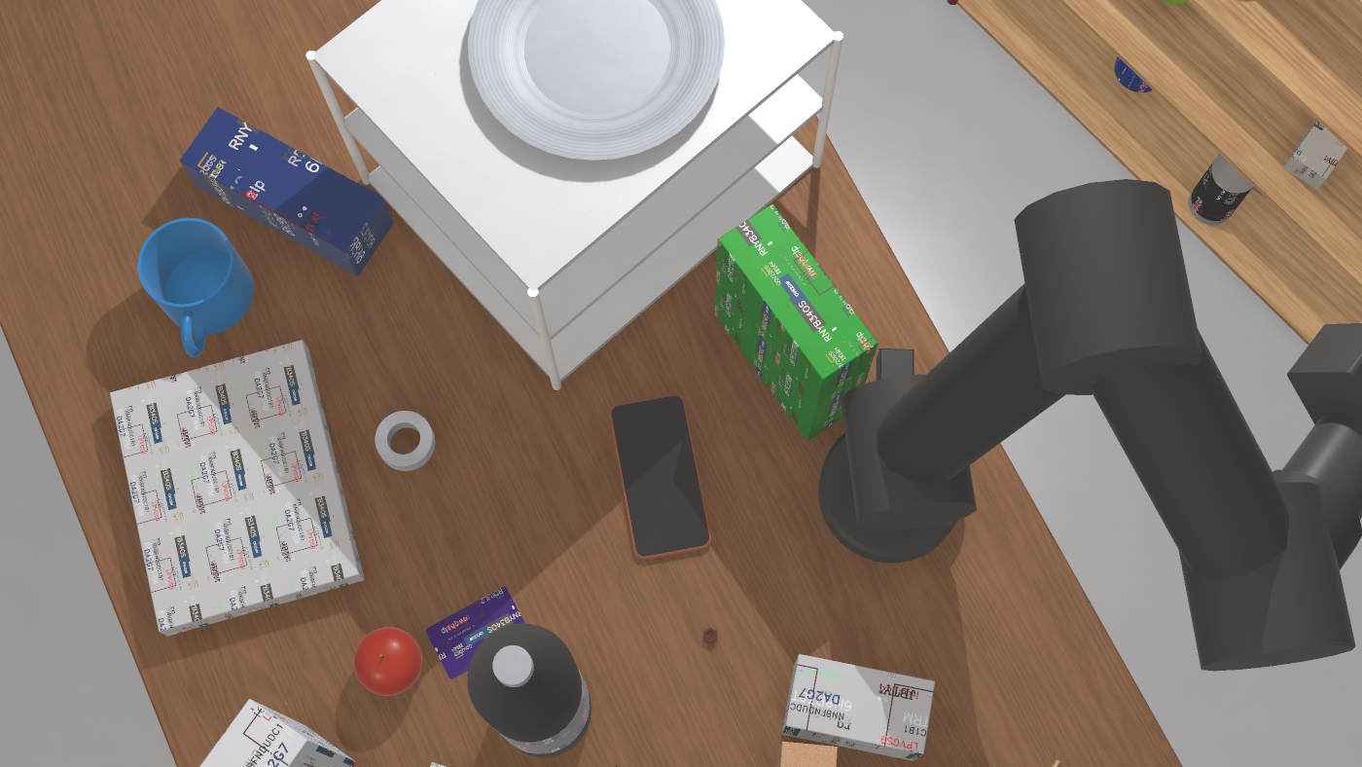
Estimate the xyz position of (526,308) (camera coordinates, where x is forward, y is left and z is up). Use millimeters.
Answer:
(1596, 141, 69)

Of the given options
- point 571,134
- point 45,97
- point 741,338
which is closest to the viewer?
point 571,134

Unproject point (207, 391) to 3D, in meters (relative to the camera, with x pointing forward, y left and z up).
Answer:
(1.690, 0.457, -0.008)

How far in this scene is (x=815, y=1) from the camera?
259.2 cm

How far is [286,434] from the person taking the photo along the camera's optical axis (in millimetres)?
1677

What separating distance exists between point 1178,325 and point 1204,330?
4.587 ft

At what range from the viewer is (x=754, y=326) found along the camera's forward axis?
1.618 metres

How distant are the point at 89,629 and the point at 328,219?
0.911 m

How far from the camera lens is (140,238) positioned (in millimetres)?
1769

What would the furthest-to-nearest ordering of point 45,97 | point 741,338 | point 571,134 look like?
1. point 45,97
2. point 741,338
3. point 571,134

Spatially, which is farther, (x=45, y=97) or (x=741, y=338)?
(x=45, y=97)

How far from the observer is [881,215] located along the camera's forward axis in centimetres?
249.3

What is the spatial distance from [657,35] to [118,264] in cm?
62.3

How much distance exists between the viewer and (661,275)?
5.727ft

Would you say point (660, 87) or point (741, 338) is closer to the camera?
point (660, 87)

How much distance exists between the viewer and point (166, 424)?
66.16 inches

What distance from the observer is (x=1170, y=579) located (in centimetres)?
234.1

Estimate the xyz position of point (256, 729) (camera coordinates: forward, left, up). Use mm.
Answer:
(1415, 343, -280)

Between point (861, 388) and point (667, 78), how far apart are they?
316mm

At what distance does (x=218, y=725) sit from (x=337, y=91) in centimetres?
65.2

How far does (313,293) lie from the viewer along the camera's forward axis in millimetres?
1751

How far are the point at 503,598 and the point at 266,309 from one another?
38.1 centimetres
